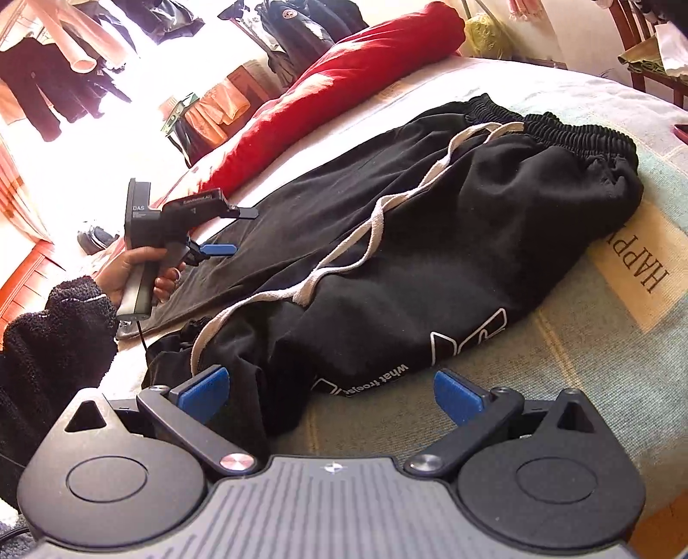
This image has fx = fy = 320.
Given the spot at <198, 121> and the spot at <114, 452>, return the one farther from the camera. The spot at <198, 121>.
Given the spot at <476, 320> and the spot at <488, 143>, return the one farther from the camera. The spot at <488, 143>.
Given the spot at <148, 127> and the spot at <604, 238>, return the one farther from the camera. The spot at <148, 127>.
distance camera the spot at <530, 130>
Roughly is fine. 207 mm.
